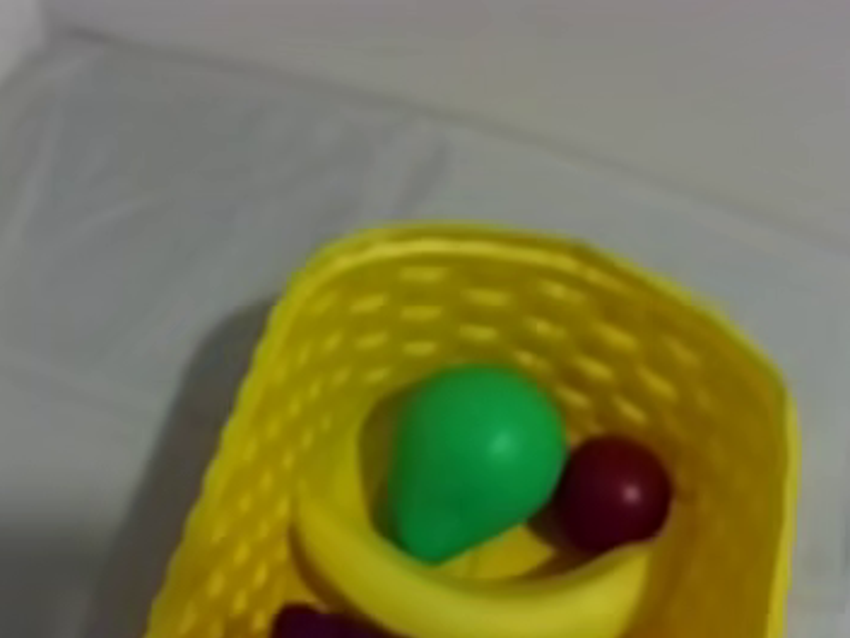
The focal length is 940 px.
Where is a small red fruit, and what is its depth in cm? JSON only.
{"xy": [612, 492], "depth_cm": 38.0}
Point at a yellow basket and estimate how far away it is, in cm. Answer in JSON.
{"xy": [220, 540], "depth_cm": 29.8}
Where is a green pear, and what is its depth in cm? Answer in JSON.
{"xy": [468, 456], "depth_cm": 36.6}
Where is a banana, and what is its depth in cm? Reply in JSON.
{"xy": [473, 605], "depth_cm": 36.5}
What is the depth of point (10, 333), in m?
0.431
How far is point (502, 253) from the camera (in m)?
0.352
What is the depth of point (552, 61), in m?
0.466
